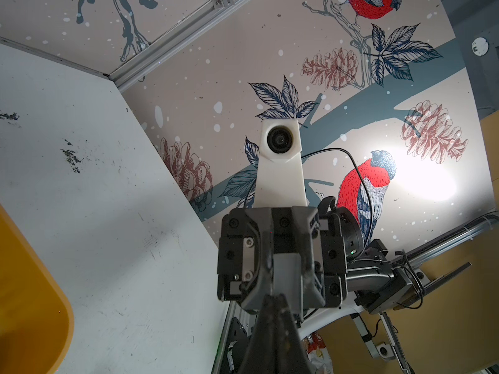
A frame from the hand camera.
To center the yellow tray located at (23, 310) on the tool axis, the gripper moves 263 millimetres to the left and 127 millimetres down.
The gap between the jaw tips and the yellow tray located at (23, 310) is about 304 millimetres.
